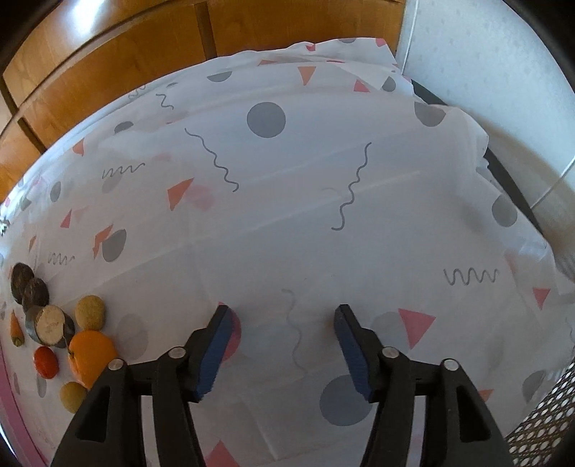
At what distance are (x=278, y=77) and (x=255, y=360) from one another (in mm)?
280

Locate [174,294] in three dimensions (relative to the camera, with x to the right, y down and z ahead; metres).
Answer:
(-0.069, 0.028, 0.127)

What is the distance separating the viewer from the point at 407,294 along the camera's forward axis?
0.122m

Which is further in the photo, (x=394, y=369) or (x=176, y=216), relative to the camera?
(x=176, y=216)

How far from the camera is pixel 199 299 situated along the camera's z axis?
12.6 centimetres

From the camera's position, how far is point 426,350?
106 mm

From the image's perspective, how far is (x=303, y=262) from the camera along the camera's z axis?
13.3 cm

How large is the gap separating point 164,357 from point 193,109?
245 millimetres

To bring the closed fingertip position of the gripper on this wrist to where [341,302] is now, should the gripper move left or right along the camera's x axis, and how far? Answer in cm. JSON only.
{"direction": "right", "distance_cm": 3.3}

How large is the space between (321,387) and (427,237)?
0.410ft

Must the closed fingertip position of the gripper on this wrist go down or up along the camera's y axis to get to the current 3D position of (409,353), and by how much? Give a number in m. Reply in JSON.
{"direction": "down", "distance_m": 0.025}

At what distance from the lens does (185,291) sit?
12.8cm

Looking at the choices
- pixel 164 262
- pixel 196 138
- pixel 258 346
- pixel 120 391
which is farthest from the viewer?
pixel 196 138

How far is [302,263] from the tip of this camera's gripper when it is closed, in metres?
0.031

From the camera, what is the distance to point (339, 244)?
13.7cm

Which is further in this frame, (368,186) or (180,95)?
(180,95)

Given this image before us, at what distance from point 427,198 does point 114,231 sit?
26.5 centimetres

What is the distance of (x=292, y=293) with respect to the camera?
126 mm

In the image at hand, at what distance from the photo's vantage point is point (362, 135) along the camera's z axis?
0.150 metres

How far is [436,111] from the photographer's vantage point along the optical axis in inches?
4.80

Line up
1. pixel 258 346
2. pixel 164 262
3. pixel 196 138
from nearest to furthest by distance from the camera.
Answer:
pixel 258 346 < pixel 164 262 < pixel 196 138

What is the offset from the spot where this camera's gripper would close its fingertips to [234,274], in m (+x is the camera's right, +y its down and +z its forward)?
(-0.030, -0.022, 0.002)

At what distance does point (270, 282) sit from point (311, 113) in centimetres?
13.0

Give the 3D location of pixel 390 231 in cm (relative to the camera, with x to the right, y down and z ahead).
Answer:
(7.4, -1.4, 14.0)

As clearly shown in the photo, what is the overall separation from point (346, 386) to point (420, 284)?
0.079 m

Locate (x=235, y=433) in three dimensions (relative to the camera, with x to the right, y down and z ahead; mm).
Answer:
(-26, 103, 91)

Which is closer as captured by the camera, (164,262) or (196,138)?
(164,262)
